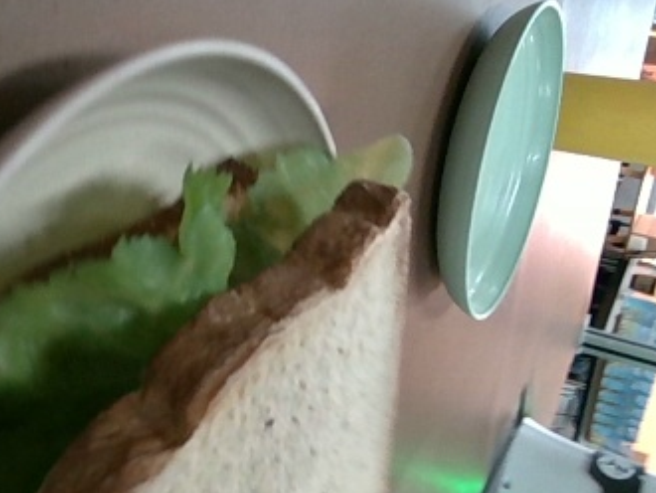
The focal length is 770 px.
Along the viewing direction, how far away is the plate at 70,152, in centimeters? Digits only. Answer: 17
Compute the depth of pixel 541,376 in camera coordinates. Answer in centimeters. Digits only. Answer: 116
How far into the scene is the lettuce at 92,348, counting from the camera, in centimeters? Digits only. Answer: 16
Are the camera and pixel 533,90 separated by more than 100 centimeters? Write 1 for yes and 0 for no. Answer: 0
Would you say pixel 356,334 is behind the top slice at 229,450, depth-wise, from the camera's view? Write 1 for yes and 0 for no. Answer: 1
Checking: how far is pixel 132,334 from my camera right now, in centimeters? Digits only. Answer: 16
